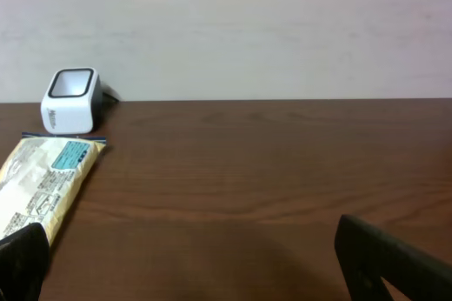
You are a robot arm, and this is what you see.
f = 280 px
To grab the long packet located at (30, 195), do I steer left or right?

left

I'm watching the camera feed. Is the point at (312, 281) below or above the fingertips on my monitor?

below

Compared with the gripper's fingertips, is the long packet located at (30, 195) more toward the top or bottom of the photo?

top

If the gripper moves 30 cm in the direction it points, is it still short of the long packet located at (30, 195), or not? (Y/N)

N

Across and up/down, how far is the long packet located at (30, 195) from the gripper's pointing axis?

left: 17.9 cm; down: 11.7 cm

